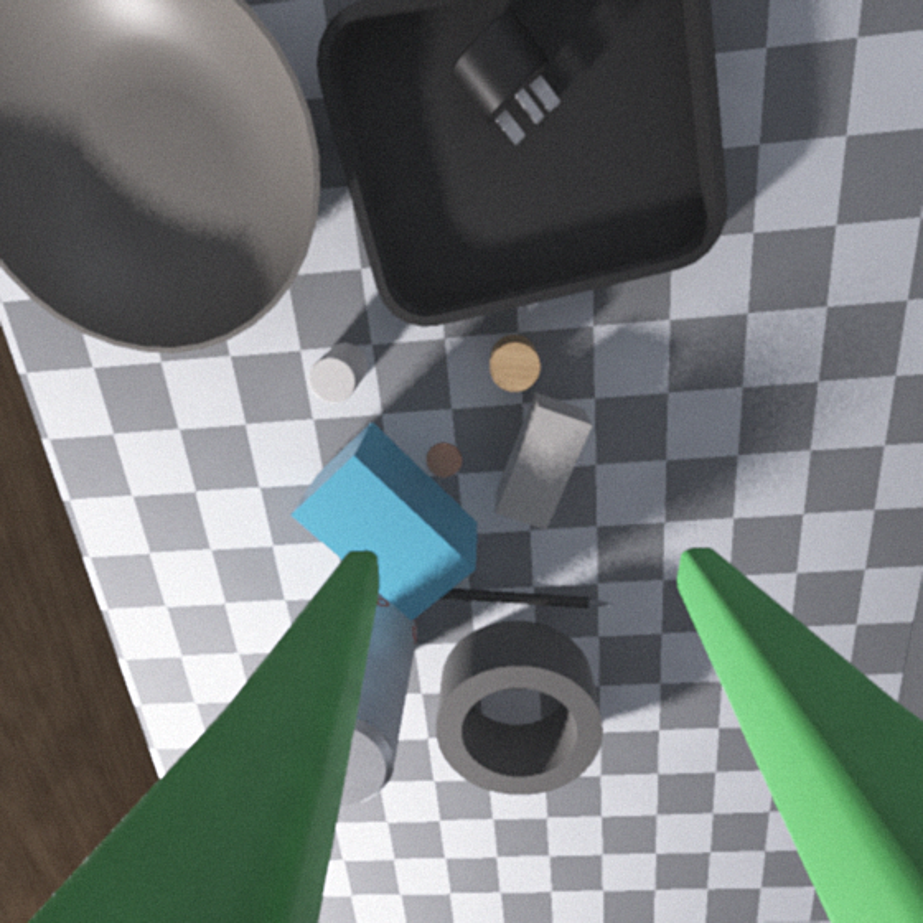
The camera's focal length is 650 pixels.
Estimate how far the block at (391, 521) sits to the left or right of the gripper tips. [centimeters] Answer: left 5 centimeters
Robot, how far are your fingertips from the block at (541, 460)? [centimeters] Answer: ~27 centimeters
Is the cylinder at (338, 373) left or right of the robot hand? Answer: left
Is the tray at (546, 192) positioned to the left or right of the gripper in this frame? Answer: right
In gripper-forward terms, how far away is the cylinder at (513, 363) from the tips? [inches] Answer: ~10 inches
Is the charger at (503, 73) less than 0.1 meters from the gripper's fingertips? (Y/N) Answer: N
